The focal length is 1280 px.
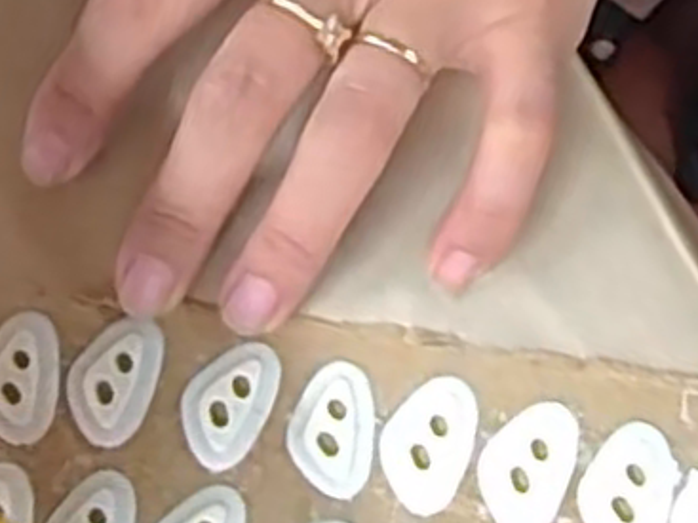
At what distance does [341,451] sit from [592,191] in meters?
0.075

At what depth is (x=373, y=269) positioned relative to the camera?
266mm

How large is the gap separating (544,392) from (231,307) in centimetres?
6.5

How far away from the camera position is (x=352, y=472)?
252 millimetres

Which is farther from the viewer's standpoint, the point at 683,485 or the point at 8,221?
the point at 8,221

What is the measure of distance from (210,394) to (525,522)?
0.221ft

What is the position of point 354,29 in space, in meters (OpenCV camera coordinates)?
(0.001, -0.046, 0.252)

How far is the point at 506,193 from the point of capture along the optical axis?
0.247 metres

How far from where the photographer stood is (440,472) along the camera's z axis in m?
0.250

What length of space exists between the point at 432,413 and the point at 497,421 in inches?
0.51

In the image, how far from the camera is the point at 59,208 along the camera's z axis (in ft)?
0.898

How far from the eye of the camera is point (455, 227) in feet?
0.828

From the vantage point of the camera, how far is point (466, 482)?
0.250m

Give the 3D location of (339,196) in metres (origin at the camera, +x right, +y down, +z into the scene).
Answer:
(-0.002, -0.012, 0.247)

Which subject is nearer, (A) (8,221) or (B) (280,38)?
(B) (280,38)

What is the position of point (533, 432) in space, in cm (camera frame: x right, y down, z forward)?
(3.6, 3.4, 25.0)

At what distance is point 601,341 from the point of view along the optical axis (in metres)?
0.257

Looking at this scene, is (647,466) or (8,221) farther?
(8,221)

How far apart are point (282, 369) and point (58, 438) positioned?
0.047 meters

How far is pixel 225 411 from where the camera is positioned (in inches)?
10.12

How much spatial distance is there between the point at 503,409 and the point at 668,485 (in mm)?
35
